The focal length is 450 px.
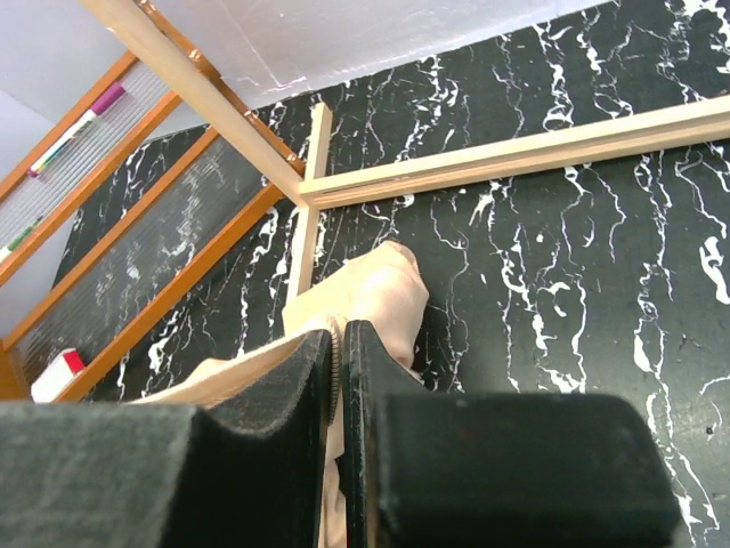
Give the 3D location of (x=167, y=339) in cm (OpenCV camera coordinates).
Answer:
(-23.7, 7.3, 53.3)

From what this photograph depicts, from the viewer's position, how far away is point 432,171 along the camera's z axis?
0.422 m

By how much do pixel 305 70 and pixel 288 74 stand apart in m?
0.027

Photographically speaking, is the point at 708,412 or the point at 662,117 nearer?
the point at 708,412

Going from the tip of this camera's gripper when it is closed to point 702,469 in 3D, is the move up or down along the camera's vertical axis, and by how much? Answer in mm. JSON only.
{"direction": "down", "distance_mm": 107}

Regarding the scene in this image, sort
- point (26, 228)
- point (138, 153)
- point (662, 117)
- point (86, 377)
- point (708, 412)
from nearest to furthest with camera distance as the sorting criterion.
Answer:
point (708, 412) < point (662, 117) < point (26, 228) < point (86, 377) < point (138, 153)

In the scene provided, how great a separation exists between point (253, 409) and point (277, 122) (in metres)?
0.577

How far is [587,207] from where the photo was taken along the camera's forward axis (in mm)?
383

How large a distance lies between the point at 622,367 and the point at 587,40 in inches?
12.87

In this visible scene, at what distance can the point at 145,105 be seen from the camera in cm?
45.2

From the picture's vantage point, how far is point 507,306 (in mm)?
381

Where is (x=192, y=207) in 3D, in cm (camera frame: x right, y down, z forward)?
(-23.3, -9.5, 60.1)

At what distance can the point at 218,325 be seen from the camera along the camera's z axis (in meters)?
0.506

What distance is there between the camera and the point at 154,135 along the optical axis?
2.355ft

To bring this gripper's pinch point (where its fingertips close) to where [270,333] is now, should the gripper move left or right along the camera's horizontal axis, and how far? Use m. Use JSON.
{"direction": "left", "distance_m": 0.092}

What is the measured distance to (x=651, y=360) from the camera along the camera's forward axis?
0.323 metres

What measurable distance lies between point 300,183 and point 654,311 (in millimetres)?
339

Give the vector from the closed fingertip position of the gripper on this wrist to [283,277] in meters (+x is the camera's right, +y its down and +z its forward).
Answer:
(-0.082, -0.017, 0.344)

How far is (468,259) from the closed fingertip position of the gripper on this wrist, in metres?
0.283

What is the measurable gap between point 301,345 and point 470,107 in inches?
16.71

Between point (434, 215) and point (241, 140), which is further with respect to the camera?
point (434, 215)

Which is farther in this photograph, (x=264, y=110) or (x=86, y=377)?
(x=264, y=110)

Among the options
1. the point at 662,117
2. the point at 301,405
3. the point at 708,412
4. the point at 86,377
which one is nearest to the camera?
the point at 301,405

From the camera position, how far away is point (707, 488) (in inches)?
11.14

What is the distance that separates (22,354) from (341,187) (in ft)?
1.740

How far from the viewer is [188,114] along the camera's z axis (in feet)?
2.184

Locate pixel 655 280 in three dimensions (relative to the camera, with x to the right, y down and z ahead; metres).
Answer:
(0.222, 0.002, 0.341)
